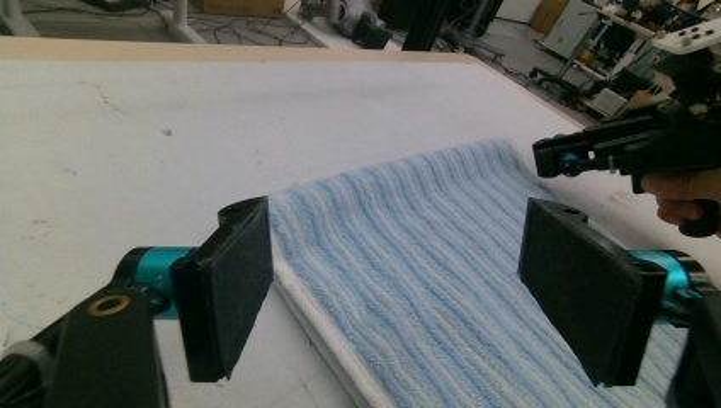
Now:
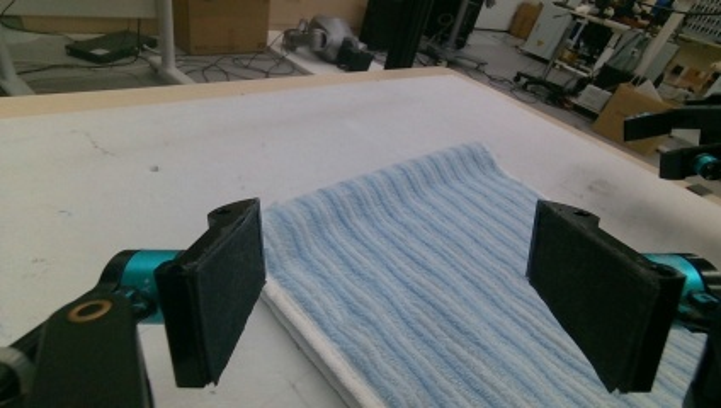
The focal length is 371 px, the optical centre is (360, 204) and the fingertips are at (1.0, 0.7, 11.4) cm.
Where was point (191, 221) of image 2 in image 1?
[205, 194]
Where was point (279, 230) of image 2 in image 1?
[299, 214]
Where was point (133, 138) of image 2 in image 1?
[145, 96]
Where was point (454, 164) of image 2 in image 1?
[479, 159]
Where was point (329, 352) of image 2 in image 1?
[345, 353]
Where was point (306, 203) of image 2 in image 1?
[328, 187]
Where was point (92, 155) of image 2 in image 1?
[102, 111]
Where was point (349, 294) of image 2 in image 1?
[368, 291]
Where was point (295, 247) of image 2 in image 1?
[313, 234]
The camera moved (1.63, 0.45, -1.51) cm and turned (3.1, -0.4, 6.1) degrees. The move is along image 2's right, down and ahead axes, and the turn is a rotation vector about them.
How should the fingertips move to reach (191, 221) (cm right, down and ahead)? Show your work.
Match in image 1: (205, 194)
Lens distortion: small
Without the rotation = (205, 194) rotated by (-3.1, 0.4, -6.1) degrees = (209, 230)
Disparity in x = 209 - 191 = 18 px
Pixels from centre = 209 - 360 = -151 px
Depth = (focal length · move right - pixels from centre · move ahead) / disparity = (371 · 1.63 - (-151) · (-1.51)) / 18 = (604.73 - 228.01) / 18 = 376.72 / 18 = 20.9 cm
Right of the camera = (x - centre x) · depth / focal length = (191 - 360) · 20.9 / 371 = -9.5 cm
Down from the camera = (y - centre y) · depth / focal length = (221 - 204) · 20.9 / 371 = 1.0 cm
Offset = (right, down, depth) - fingertips = (-9.5, 1.0, 20.9) - (1.0, 0.7, 11.4) = (-10.5, 0.3, 9.5) cm
If I closed now, would that point be between the fingertips? no
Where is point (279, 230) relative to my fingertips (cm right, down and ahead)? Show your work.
Match in image 1: (299, 214)
Lens distortion: small
Without the rotation = (299, 214) rotated by (-3.1, 0.4, -6.1) degrees = (304, 240)
Disparity in x = 304 - 279 = 25 px
Pixels from centre = 304 - 360 = -56 px
Depth = (focal length · move right - pixels from centre · move ahead) / disparity = (371 · 1.63 - (-56) · (-1.51)) / 25 = (604.73 - 84.56) / 25 = 520.17 / 25 = 20.8 cm
Right of the camera = (x - centre x) · depth / focal length = (279 - 360) · 20.8 / 371 = -4.5 cm
Down from the camera = (y - centre y) · depth / focal length = (230 - 204) · 20.8 / 371 = 1.5 cm
Offset = (right, down, depth) - fingertips = (-4.5, 1.5, 20.8) - (1.0, 0.7, 11.4) = (-5.5, 0.8, 9.4) cm
If I closed now, would that point be between the fingertips? no
